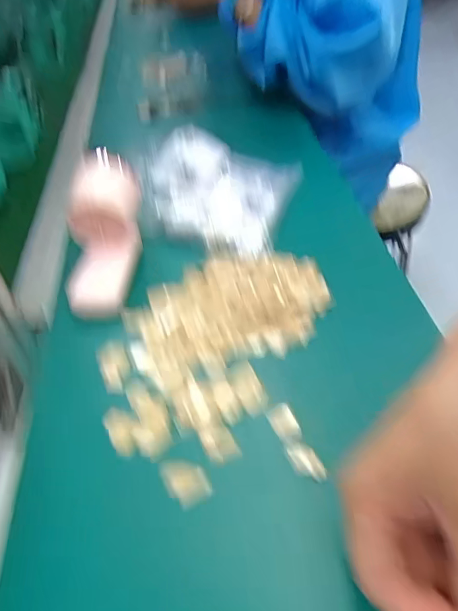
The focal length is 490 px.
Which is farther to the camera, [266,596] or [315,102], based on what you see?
[315,102]

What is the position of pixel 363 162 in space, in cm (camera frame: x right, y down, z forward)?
(22.3, -23.6, 82.2)

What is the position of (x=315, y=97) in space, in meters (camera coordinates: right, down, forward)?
(0.117, -0.281, 0.674)

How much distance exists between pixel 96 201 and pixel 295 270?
0.176 metres

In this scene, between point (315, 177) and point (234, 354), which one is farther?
point (315, 177)

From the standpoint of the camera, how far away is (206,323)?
1.242 ft

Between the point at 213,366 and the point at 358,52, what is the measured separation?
0.494 m

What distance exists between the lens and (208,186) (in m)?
0.479

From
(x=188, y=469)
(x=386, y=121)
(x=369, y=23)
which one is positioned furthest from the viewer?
(x=386, y=121)

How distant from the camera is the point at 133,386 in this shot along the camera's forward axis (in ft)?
1.124

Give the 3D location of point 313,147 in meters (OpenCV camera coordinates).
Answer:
(0.130, -0.241, 0.761)

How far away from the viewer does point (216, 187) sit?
47.7cm

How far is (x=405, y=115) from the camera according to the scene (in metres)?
0.783

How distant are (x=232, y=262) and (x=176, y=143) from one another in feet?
0.500

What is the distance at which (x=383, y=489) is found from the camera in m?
0.216

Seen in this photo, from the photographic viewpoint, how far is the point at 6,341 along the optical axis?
0.327 metres

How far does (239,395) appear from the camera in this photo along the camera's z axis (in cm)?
33.2

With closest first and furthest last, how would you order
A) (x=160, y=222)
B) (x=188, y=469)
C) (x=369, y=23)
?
1. (x=188, y=469)
2. (x=160, y=222)
3. (x=369, y=23)

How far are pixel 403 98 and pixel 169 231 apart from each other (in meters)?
0.490

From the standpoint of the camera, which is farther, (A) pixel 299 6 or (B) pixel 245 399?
(A) pixel 299 6

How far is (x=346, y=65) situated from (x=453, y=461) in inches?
22.66

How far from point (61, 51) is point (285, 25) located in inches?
28.07

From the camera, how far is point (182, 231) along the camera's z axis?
0.475 m
